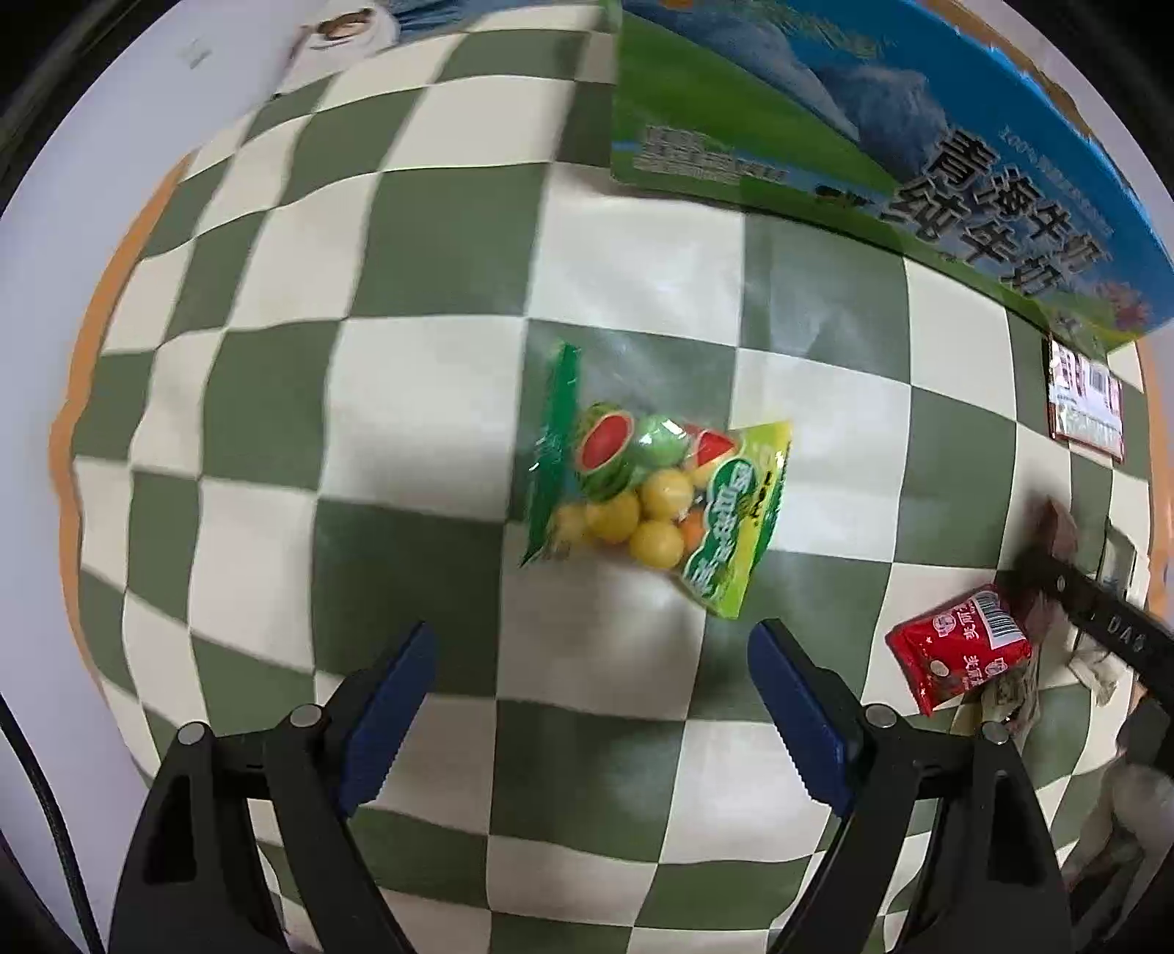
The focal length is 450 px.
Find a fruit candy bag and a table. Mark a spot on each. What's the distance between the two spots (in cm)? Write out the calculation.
Fruit candy bag: pixel (652, 500), depth ≈ 13.3 cm
Table: pixel (412, 243), depth ≈ 14.7 cm
Difference in the image plane ≈ 13.4 cm
Depth difference = 14.7 − 13.3 = 1.4 cm
Total distance = √(difference in the image plane² + depth difference²) = √(13.4² + 1.4²) = 13.5 cm
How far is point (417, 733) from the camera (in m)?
0.147
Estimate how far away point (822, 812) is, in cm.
14.7
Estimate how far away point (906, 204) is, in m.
0.108
